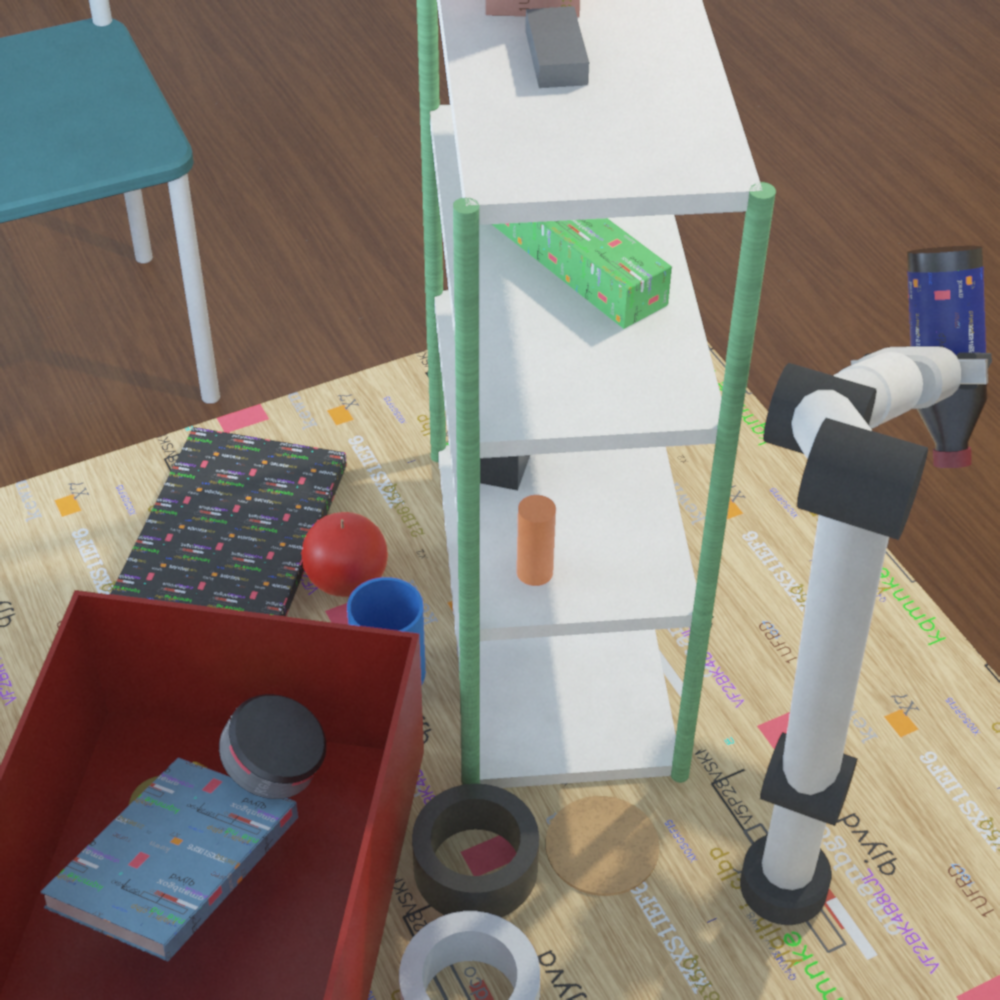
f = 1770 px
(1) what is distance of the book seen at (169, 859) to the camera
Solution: Approximately 1.42 m
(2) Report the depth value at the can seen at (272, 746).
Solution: Approximately 1.46 m
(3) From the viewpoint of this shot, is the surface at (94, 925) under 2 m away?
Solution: Yes
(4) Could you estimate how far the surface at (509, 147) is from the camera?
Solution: Approximately 1.16 m
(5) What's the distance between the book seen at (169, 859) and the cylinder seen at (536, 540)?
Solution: Approximately 0.39 m
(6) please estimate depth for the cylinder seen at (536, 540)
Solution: Approximately 1.41 m
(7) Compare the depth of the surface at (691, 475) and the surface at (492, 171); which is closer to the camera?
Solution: The surface at (492, 171)
